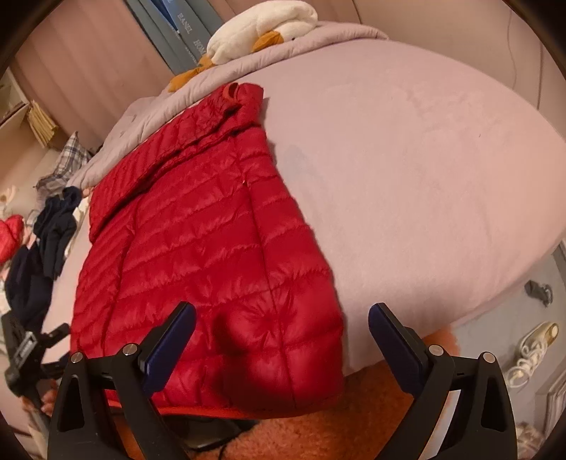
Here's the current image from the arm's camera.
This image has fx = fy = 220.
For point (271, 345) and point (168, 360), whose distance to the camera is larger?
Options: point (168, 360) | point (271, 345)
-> point (271, 345)
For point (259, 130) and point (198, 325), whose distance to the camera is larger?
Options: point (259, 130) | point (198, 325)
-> point (259, 130)
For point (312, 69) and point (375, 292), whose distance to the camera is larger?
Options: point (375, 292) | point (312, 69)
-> point (312, 69)
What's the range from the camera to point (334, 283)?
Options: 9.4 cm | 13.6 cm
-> 13.6 cm
